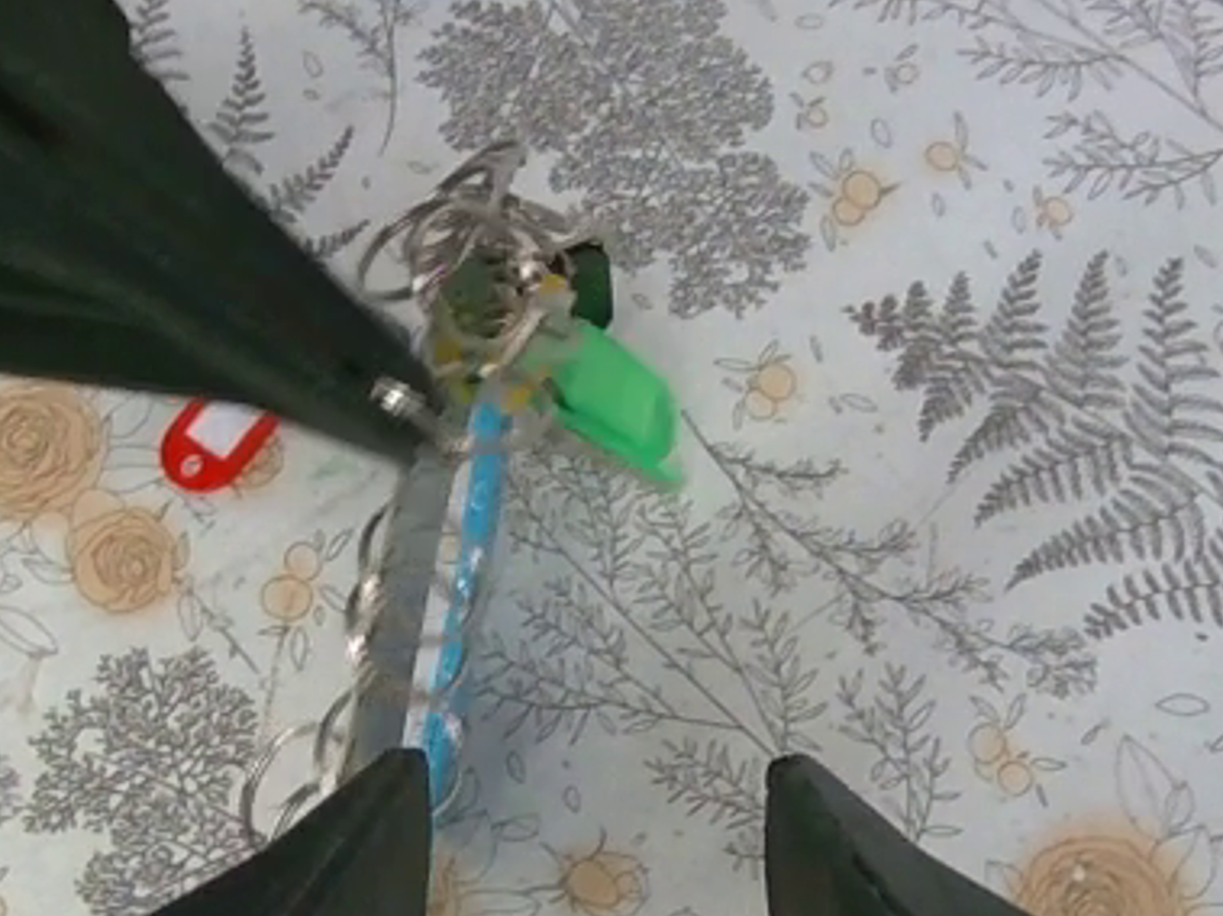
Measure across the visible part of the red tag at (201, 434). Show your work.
Physical size ~ 2.3 cm
Edge pixels: (176, 416), (246, 468)
Size in pixels = sqrt((246 - 176)**2 + (468 - 416)**2) = 87 px
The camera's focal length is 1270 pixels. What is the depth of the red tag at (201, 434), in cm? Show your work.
Depth = focal length * physical size / size in pixels = 1270 * 2.3 / 87 = 33.6 cm
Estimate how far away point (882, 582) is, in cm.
31.3
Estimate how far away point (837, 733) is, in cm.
30.5
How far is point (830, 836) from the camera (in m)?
0.114
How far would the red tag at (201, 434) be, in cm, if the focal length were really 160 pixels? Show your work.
Depth = focal length * physical size / size in pixels = 160 * 2.3 / 87 = 4.2 cm
